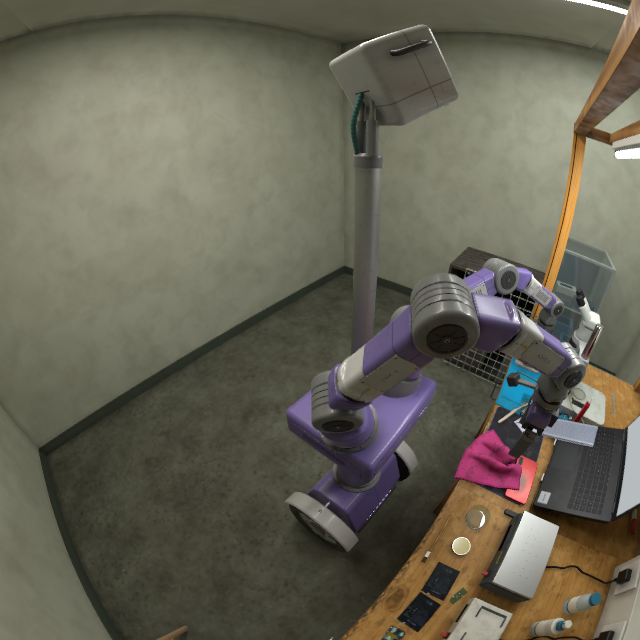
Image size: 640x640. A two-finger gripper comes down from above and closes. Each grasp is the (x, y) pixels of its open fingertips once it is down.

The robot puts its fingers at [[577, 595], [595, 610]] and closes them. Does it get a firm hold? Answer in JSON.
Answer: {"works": true}

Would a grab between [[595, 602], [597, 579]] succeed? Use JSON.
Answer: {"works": false, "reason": "slips"}

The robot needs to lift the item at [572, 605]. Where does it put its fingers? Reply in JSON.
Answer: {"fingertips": [[578, 613], [596, 589]]}

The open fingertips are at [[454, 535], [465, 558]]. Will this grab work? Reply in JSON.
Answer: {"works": true}

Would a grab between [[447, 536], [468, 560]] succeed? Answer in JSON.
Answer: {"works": true}

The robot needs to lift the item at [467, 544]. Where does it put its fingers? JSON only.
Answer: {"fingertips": [[453, 535], [468, 557]]}

